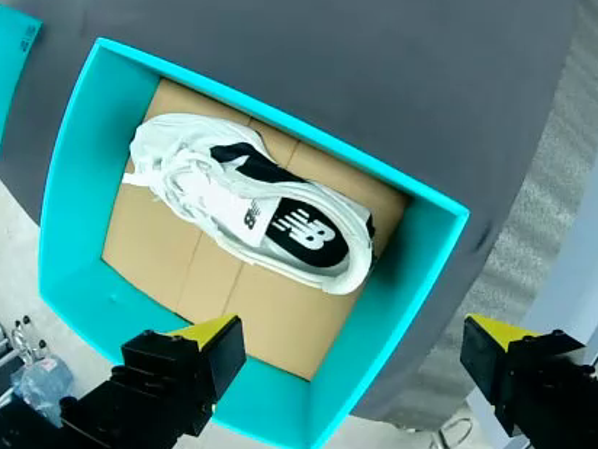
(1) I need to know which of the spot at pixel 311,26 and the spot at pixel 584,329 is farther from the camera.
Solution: The spot at pixel 584,329
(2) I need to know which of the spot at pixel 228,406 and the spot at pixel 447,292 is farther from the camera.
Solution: The spot at pixel 447,292
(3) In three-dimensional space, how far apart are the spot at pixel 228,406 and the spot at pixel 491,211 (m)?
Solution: About 0.393 meters
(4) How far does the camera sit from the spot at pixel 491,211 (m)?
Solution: About 0.331 meters
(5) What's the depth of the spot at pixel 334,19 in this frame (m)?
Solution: About 0.310 meters
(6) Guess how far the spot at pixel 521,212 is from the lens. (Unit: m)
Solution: About 0.328 meters
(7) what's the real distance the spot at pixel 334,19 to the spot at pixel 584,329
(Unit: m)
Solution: About 0.779 meters
